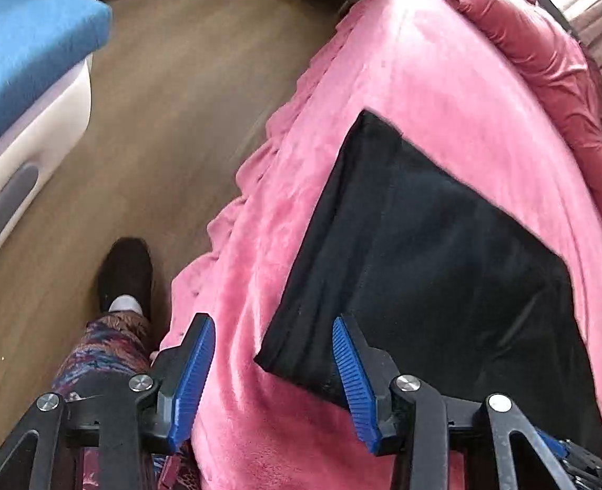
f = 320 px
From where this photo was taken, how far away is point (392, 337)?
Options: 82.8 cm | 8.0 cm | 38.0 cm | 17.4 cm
17.4 cm
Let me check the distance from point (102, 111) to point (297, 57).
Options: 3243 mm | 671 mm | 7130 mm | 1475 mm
671 mm
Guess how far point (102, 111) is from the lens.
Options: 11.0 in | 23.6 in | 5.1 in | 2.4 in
23.6 in
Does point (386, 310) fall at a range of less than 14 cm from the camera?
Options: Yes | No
No
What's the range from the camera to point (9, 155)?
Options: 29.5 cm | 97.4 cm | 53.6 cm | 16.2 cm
29.5 cm
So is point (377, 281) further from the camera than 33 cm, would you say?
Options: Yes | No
No
